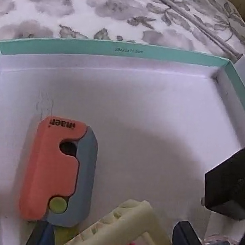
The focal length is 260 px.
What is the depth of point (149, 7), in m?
0.293
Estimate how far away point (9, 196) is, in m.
0.156
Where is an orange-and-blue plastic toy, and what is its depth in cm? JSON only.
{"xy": [57, 166], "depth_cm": 15.2}
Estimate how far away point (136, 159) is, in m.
0.191
